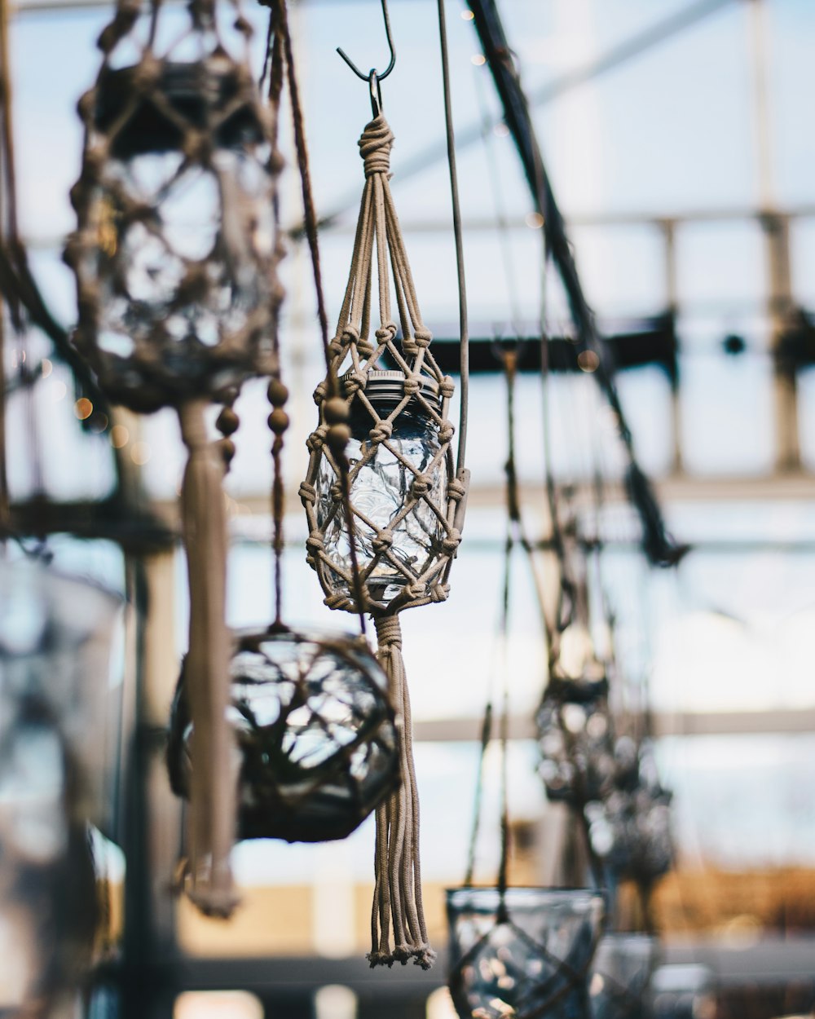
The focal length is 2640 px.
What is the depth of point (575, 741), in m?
3.374
